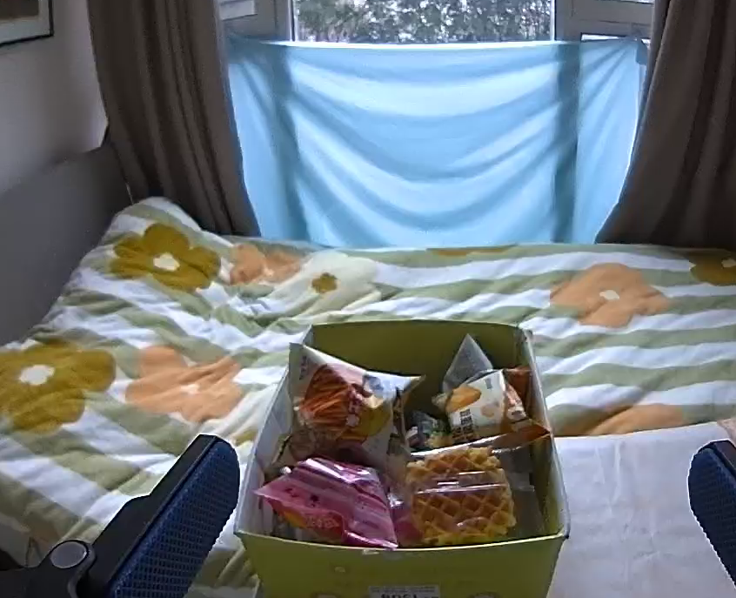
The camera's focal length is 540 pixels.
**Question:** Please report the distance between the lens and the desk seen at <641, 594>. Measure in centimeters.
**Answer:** Roughly 38.8 cm.

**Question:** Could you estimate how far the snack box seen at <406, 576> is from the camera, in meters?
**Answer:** It's 0.363 m away.

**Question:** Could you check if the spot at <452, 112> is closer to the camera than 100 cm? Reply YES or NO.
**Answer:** NO

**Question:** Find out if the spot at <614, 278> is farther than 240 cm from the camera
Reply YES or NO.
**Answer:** NO

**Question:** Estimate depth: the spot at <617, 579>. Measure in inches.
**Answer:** 16.1 in.

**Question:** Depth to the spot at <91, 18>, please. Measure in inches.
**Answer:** Close to 54.2 in.

